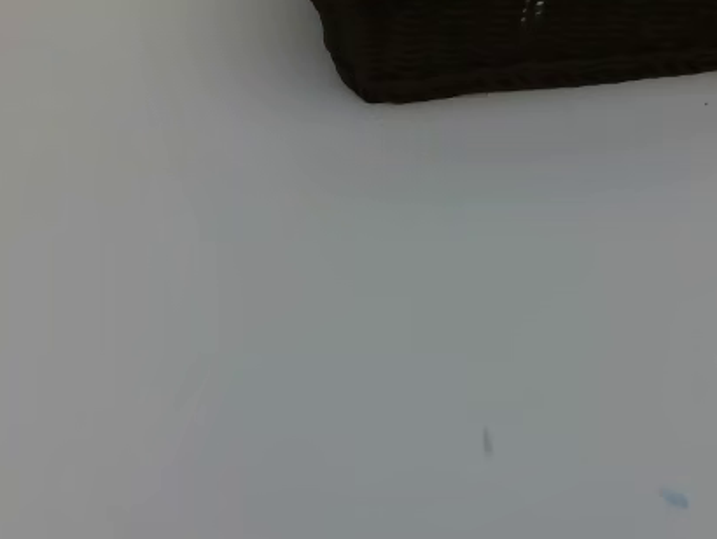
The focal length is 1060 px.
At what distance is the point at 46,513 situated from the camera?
0.411m

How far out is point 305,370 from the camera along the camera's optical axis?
0.451 m

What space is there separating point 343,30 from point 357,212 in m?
0.086

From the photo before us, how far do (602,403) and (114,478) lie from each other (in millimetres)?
200

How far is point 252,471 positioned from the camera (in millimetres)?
421

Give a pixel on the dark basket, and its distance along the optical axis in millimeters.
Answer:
(584, 11), 507 millimeters

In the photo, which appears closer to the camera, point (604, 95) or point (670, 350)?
point (670, 350)

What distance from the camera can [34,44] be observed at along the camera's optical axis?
0.584 metres

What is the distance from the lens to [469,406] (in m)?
0.438

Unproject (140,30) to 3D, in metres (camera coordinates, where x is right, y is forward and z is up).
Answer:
(-0.119, 0.589, 0.130)

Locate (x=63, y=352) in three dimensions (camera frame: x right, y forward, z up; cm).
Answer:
(-12.7, 45.8, -3.6)

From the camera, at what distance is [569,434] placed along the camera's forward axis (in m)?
0.429

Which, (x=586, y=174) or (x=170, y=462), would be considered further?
(x=586, y=174)

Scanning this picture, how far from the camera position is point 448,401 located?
0.440 meters

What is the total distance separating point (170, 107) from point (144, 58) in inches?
1.62

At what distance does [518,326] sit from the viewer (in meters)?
0.463

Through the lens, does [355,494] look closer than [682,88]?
Yes

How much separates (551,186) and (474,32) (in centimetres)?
8.2
